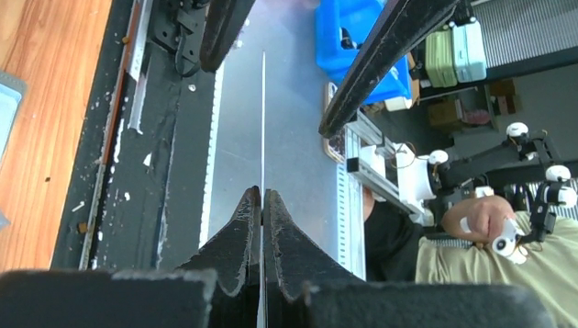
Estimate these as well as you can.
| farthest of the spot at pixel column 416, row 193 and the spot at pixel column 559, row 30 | spot at pixel column 559, row 30 |
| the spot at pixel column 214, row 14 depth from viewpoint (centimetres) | 12 |
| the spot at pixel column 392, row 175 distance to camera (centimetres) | 101 |
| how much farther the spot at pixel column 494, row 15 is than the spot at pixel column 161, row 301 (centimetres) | 415 |
